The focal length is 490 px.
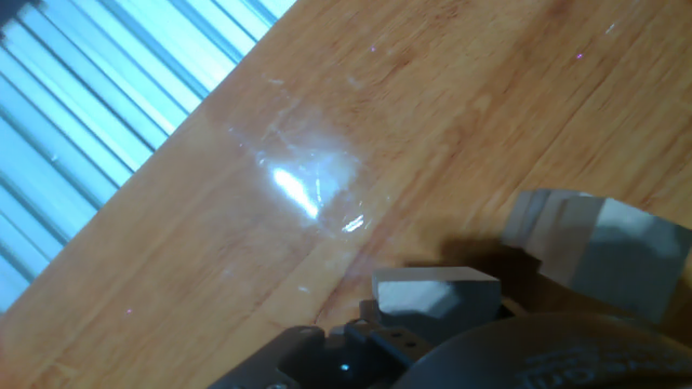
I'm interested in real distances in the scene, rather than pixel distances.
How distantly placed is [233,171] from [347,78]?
0.134 m

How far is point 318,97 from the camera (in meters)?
0.443

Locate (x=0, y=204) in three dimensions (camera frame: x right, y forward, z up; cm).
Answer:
(-32.3, 44.9, -0.7)

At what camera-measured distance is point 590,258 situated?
0.806ft

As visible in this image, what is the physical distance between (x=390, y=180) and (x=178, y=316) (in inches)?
8.91

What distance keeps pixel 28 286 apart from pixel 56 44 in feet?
0.731

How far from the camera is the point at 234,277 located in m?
0.442

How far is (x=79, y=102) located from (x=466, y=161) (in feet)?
1.171

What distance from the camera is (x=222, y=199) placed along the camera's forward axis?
1.455ft

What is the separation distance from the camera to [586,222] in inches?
10.03

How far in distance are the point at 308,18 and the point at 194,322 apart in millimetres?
293

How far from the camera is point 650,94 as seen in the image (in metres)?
0.436

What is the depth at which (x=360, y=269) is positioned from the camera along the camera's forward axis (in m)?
0.439

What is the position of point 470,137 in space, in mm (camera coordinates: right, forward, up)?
(106, 440, 53)

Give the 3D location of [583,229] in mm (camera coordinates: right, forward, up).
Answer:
(120, 256, -17)

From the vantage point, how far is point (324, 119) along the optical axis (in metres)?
0.443

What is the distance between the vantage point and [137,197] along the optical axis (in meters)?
0.445

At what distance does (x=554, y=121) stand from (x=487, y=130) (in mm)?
60

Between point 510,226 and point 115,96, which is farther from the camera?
point 115,96
